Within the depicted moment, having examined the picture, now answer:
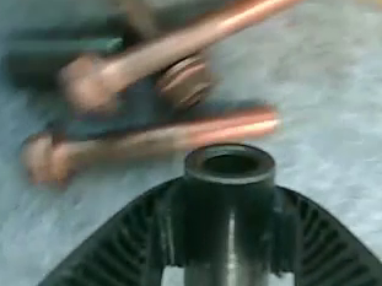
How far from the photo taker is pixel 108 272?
96 millimetres

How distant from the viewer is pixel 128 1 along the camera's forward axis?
16.8cm

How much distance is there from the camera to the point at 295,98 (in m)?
0.17

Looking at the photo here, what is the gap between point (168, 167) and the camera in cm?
17.5

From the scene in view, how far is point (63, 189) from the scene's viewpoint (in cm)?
17.0

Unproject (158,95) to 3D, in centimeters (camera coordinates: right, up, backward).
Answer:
(-1.0, 1.5, -17.4)

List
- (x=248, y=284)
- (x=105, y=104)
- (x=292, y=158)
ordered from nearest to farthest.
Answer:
(x=248, y=284) → (x=105, y=104) → (x=292, y=158)

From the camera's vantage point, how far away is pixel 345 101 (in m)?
0.17

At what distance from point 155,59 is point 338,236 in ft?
0.25

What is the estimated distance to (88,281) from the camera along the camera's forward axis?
9.3cm

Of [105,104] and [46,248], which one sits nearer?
[105,104]

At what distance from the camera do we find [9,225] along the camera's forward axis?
182 millimetres

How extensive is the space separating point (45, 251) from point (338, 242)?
107 mm

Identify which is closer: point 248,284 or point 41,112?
point 248,284

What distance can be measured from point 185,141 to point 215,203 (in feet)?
0.20

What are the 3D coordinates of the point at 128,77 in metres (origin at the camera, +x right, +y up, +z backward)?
(-0.017, 0.018, -0.152)

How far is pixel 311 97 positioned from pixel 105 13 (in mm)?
71

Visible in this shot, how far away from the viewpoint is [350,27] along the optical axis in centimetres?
16.8

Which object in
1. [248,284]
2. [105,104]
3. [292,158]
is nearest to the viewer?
[248,284]

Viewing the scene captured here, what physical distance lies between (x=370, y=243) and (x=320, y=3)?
0.08 meters

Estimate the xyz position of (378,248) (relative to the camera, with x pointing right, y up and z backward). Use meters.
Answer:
(0.057, -0.032, -0.167)

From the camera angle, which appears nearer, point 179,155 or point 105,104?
point 105,104

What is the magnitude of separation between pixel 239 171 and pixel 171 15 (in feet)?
0.25
